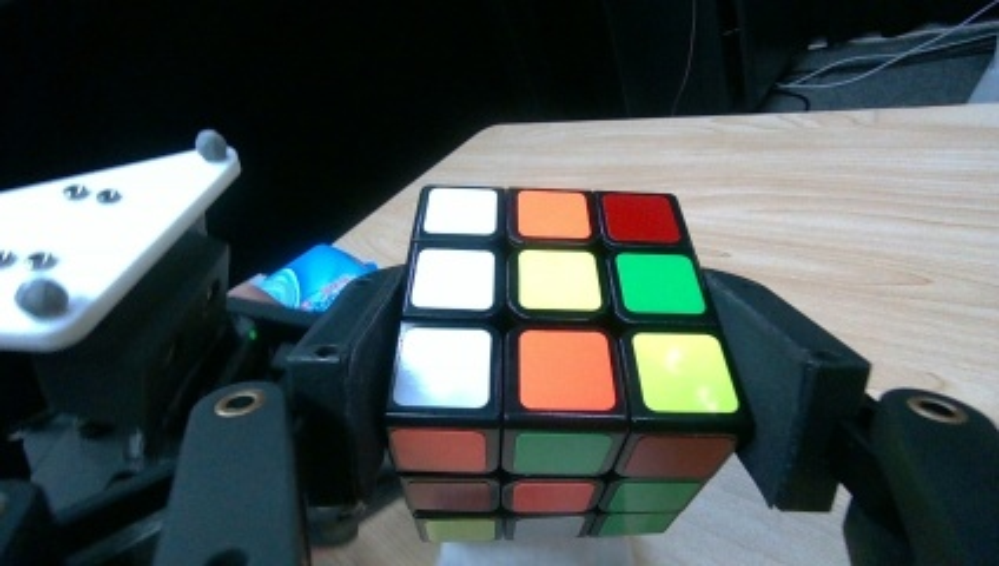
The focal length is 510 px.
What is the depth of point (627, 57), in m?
1.406
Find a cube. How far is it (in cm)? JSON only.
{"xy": [554, 354], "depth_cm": 7.9}
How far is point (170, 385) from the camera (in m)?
0.122
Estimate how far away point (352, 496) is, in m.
0.068
